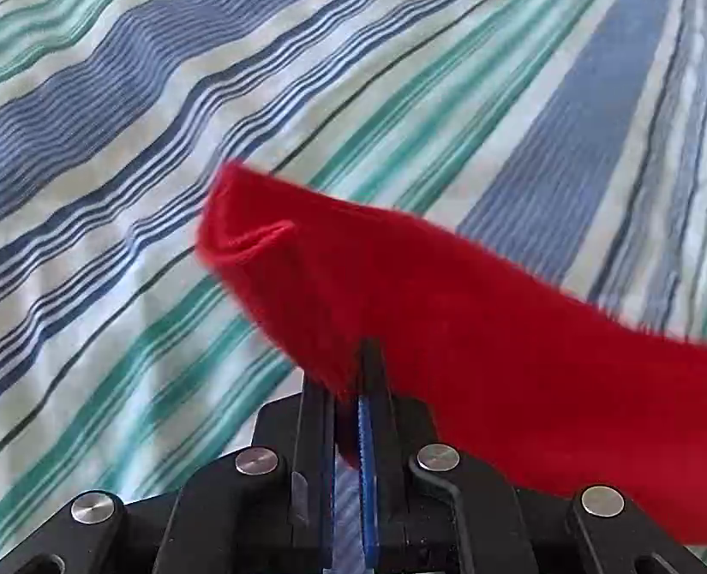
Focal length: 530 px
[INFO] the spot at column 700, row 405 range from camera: 0.189 m
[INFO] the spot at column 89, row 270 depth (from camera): 0.178 m
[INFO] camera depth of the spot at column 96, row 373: 0.162 m
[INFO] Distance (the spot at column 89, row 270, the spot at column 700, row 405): 0.254 m
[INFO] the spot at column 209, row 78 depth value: 0.223 m
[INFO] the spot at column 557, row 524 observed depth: 0.071 m
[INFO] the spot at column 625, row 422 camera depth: 0.177 m
